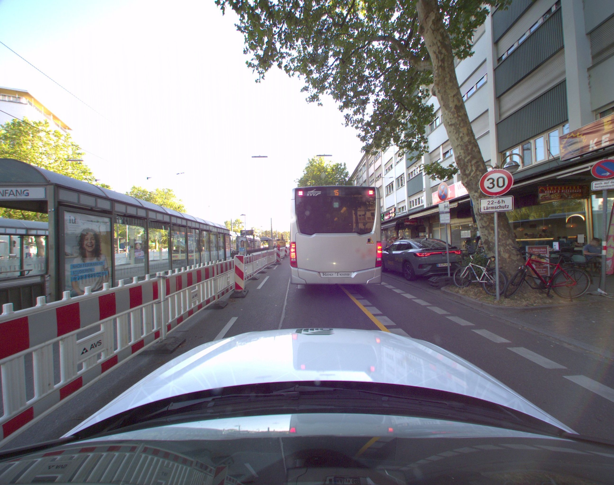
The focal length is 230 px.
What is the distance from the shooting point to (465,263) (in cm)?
664

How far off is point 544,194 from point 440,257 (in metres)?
4.45

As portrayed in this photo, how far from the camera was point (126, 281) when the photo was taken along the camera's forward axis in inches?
110

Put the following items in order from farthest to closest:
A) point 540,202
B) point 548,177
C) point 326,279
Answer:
point 540,202 > point 548,177 > point 326,279

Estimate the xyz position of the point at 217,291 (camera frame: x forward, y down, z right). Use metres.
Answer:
(6.37, 1.39, -2.61)

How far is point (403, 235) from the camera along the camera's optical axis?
24.6 meters

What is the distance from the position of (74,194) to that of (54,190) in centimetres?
34

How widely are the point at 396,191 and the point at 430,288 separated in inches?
825

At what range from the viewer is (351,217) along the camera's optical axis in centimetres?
619

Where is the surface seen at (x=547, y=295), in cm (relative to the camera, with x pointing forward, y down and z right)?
(515, 121, 530)

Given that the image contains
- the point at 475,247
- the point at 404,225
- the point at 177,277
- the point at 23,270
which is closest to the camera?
the point at 177,277

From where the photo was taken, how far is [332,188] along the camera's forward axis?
20.8ft

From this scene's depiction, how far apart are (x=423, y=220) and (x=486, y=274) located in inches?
621

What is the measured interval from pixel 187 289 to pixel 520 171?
14.2 metres

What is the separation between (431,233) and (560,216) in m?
7.58

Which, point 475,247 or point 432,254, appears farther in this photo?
point 432,254

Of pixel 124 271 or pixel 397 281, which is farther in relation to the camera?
pixel 397 281

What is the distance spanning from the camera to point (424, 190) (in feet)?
62.3

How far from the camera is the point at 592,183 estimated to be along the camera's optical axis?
8.20m

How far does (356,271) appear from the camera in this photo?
6140 millimetres

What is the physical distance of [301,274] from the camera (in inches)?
246

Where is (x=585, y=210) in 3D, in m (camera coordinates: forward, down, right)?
(8.36, -1.09, 10.00)
